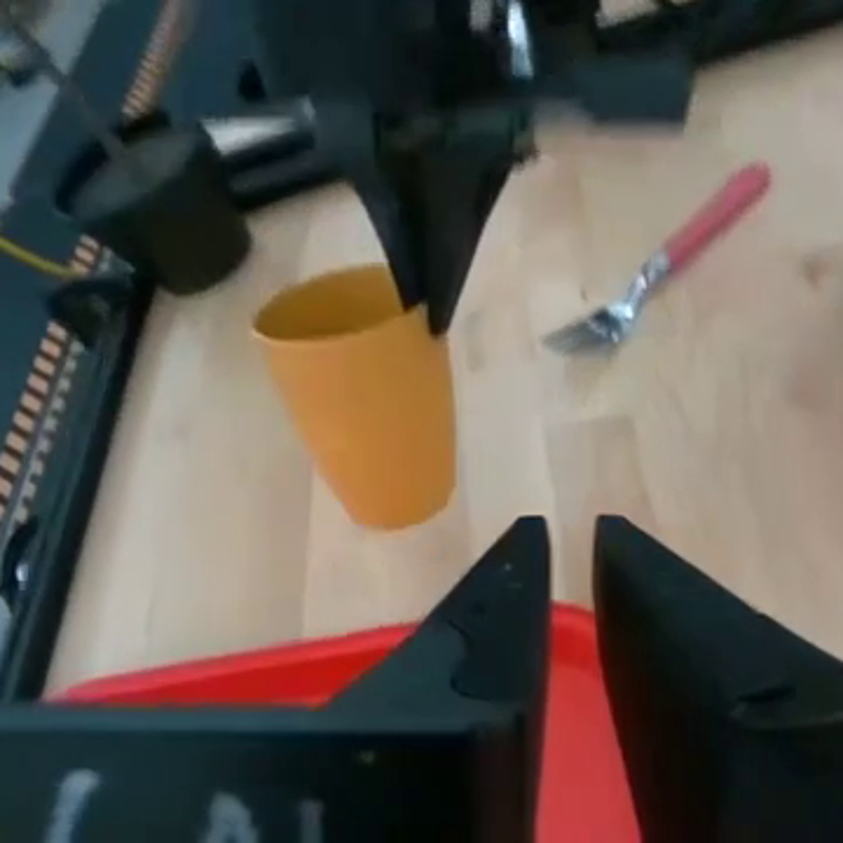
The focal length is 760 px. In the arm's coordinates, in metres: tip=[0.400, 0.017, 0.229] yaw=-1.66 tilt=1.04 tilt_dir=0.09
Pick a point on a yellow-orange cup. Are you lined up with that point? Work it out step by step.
Yellow-orange cup: pixel (361, 401)
Spot straight below the gripper: (711, 841)
Error right in the image ≈ -0.097 m
Error up in the image ≈ 0.131 m
Image right, in the arm's axes = (cos(yaw), sin(yaw)) = (cos(-1.66), sin(-1.66)) = (-0.089, -0.996)
Image up, in the arm's axes = (-sin(yaw), cos(yaw)) = (0.996, -0.089)
Move = error right · image right + error up · image up = -0.097 · (-0.089, -0.996) + 0.131 · (0.996, -0.089) = (0.139, 0.085) m
New position = tip + move = (0.400, 0.017) + (0.139, 0.085) = (0.539, 0.102) m
Length of the move = √(0.139² + 0.085²) = 0.163 m
Lined up (within 0.02 m)? 0.163 ≥ 0.02, so no
